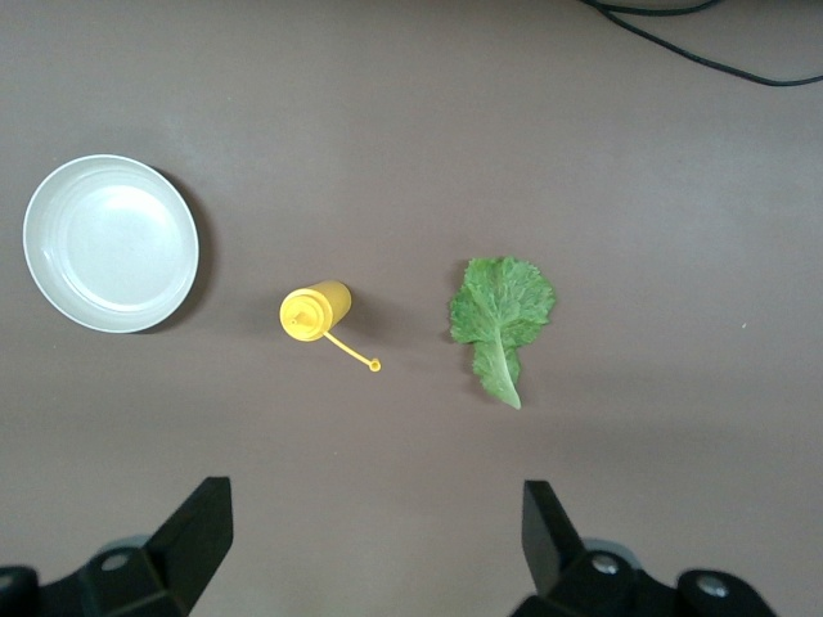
1. If I poke the left side of the green lettuce leaf @ (502, 310), as seen in the image, does it move closer to the yellow squeeze bottle @ (315, 312)?
no
2. Suppose the green lettuce leaf @ (502, 310) leans over sideways onto the yellow squeeze bottle @ (315, 312). Which side of the green lettuce leaf @ (502, 310) should be propped, left or right, camera's view?
left
